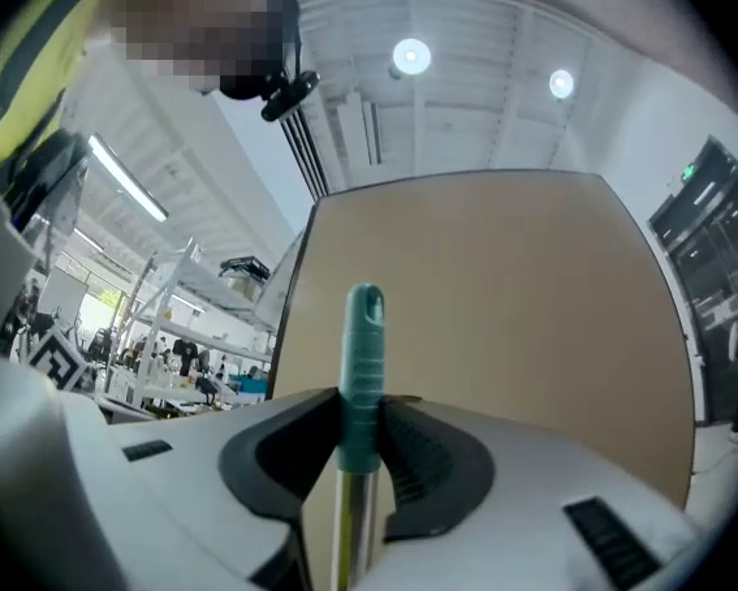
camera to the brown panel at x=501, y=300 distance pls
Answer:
~0.294 meters
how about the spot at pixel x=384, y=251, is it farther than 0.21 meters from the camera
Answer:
Yep
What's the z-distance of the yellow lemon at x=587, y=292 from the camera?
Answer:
There isn't a yellow lemon in this view.
